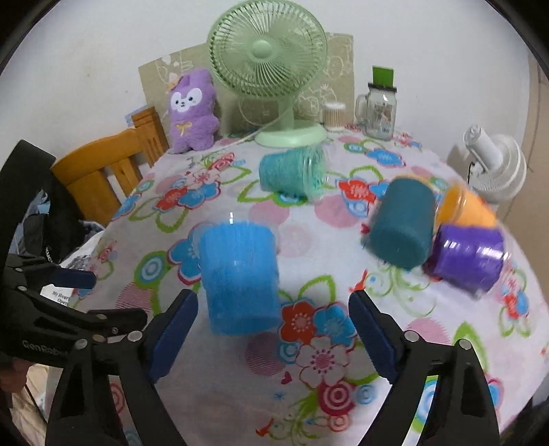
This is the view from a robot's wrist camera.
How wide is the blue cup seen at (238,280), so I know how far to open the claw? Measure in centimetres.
5.6
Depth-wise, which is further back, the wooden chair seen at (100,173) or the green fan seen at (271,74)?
wooden chair
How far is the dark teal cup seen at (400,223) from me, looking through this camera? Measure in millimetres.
163
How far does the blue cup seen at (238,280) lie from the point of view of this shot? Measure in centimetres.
13.2
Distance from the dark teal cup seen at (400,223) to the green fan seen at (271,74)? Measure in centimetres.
31.0
